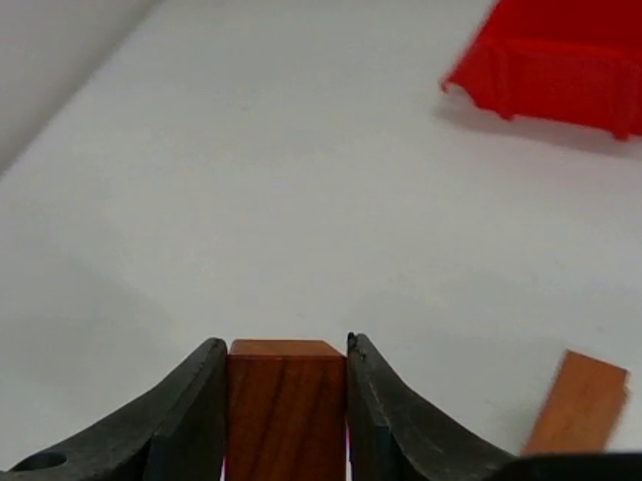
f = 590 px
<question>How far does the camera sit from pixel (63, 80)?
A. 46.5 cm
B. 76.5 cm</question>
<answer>B. 76.5 cm</answer>
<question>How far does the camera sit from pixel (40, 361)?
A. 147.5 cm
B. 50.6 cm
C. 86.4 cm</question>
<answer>B. 50.6 cm</answer>
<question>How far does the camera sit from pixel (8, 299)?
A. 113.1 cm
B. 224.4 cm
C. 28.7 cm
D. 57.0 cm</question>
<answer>D. 57.0 cm</answer>
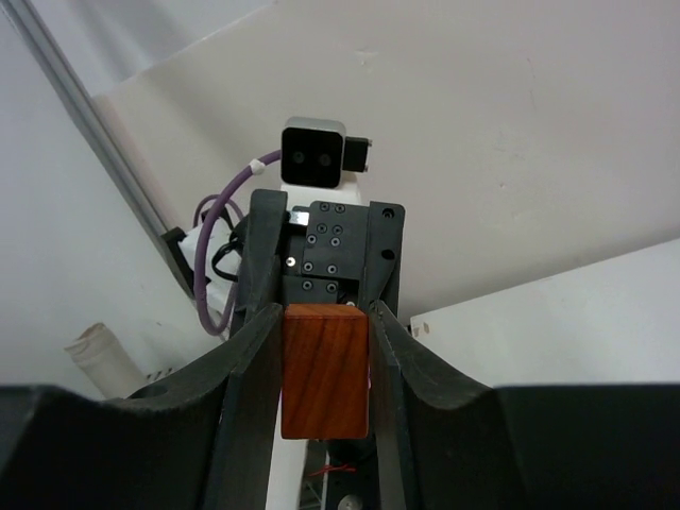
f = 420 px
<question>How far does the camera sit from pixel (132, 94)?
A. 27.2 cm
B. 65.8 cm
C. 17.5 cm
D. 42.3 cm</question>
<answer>B. 65.8 cm</answer>
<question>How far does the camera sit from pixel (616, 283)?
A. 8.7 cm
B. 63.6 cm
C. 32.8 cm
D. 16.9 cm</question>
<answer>B. 63.6 cm</answer>
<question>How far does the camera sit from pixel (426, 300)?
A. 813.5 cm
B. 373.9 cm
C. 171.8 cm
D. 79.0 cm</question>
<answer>D. 79.0 cm</answer>
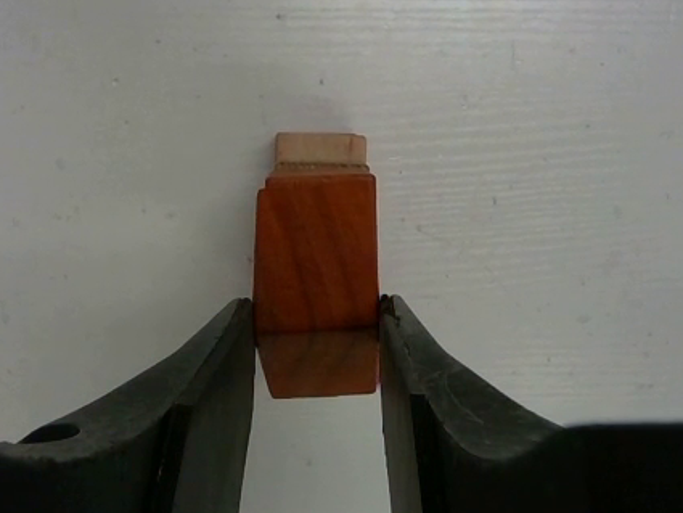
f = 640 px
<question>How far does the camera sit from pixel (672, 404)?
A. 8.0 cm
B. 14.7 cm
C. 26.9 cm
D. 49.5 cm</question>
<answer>C. 26.9 cm</answer>
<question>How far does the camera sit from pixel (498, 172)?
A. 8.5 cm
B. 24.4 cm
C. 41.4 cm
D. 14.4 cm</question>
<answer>B. 24.4 cm</answer>
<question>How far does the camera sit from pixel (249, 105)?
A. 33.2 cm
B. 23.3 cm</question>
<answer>B. 23.3 cm</answer>
